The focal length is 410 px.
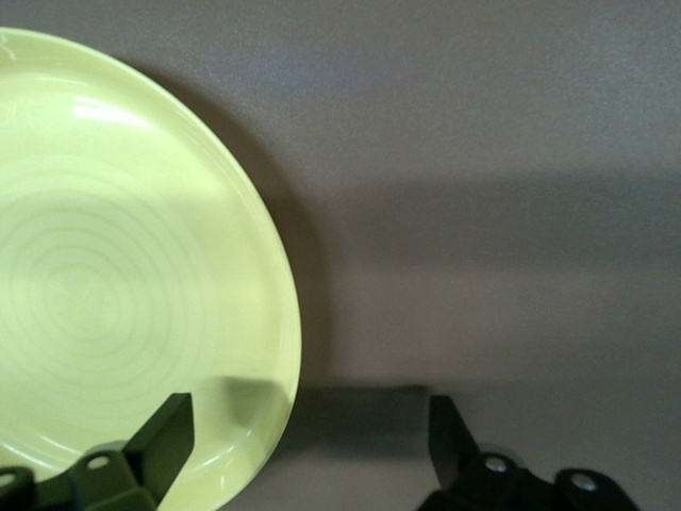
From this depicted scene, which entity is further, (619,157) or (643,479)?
(643,479)

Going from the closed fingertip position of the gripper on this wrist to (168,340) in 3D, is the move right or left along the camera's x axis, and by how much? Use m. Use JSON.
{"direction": "left", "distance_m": 0.055}

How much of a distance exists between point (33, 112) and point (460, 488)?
174 millimetres

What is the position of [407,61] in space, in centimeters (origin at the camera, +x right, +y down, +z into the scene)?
(1.9, -6.0, 12.5)

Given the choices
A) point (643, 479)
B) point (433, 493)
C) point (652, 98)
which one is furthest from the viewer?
point (643, 479)

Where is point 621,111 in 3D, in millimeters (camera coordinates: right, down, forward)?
(83, -43, 121)

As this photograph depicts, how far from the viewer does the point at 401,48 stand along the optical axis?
125mm

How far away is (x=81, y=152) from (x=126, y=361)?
0.079 metres

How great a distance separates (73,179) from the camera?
0.474 ft

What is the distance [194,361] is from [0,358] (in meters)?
0.084

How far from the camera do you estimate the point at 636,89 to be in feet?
0.393

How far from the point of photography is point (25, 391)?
16.9 cm

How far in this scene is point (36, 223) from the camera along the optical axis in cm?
15.1

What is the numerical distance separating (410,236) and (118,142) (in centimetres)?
10.4

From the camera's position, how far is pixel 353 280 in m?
0.143

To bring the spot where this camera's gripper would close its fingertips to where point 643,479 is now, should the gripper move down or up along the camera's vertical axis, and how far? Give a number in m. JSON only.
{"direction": "down", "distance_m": 0.021}

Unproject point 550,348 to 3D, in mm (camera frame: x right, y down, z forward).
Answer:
(71, 31, 141)

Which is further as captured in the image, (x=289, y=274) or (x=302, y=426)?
(x=302, y=426)

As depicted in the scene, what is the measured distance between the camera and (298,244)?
0.143 m

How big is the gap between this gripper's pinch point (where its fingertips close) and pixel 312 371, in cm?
2.0

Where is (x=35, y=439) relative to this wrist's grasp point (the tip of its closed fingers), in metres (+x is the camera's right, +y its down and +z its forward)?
(-0.119, 0.017, 0.009)

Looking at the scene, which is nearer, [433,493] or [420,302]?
[433,493]

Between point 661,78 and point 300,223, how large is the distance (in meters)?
0.116

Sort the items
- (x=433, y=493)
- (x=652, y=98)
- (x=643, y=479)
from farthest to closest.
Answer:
1. (x=643, y=479)
2. (x=652, y=98)
3. (x=433, y=493)

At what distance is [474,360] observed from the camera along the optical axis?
0.476ft

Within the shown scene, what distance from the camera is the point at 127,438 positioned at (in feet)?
0.548

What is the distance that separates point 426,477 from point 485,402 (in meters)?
0.039
